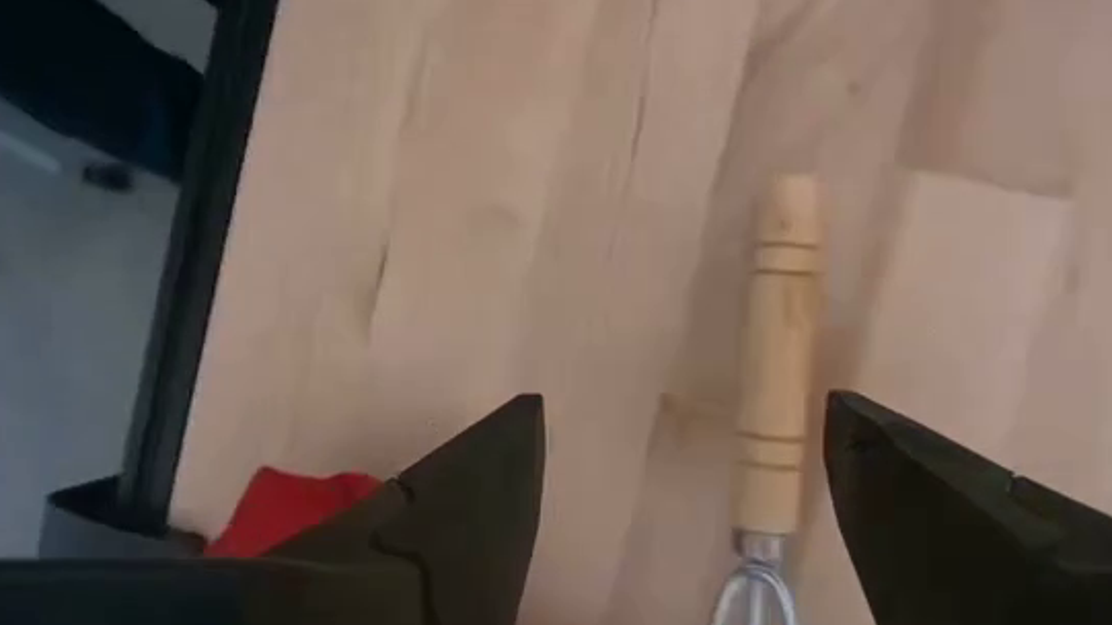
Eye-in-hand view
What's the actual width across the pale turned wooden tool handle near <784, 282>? 0.7 inches.
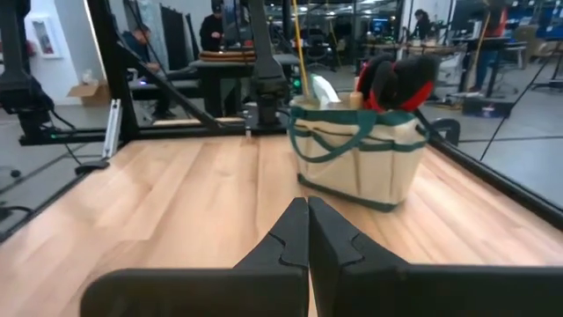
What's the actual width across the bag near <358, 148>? 6.9 inches.
